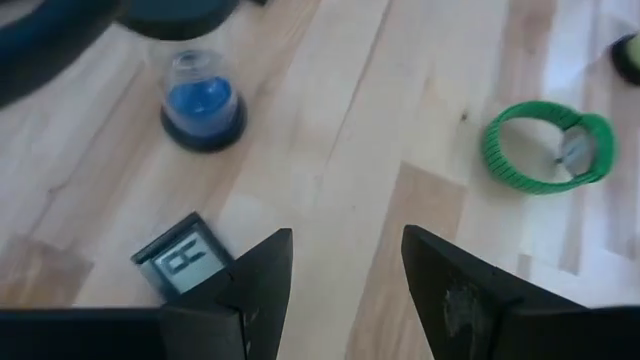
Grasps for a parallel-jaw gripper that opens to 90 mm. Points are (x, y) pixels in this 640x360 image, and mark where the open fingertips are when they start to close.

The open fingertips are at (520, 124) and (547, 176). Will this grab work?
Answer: No

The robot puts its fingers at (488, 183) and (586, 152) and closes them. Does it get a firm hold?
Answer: Yes

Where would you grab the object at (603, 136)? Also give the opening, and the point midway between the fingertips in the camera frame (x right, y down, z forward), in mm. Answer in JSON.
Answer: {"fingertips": [[502, 94], [567, 209]], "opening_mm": 84, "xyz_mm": [138, -21, 209]}

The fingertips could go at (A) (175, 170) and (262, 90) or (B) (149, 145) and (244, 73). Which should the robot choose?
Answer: B

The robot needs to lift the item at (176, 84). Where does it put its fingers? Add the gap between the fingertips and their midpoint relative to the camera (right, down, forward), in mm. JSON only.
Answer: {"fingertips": [[139, 102], [262, 109]], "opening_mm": 66, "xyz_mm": [-66, -43, 180]}

